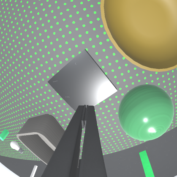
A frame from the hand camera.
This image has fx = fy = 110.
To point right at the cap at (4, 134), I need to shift eight inches to the left and five inches down.
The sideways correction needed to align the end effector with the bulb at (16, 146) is eight inches to the left.
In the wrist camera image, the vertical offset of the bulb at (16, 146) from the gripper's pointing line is seven inches down.
